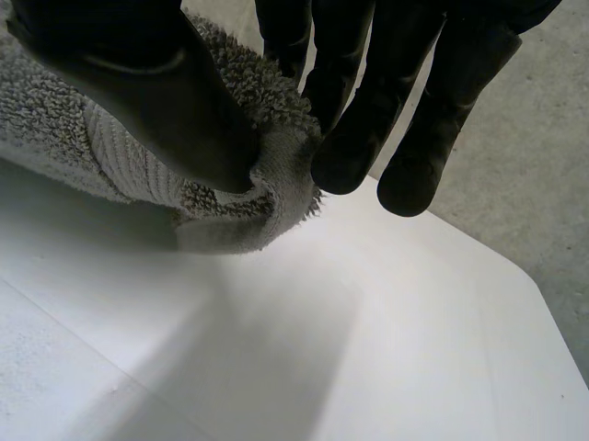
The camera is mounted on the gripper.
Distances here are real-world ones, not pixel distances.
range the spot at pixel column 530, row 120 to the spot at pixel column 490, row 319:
333 mm
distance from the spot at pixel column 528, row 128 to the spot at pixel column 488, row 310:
315 mm
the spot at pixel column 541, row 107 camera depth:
535 mm
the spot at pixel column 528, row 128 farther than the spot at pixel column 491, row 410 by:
274 mm
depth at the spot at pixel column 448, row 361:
297 mm
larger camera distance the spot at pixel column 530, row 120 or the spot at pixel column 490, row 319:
the spot at pixel column 530, row 120
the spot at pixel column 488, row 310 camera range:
405 mm
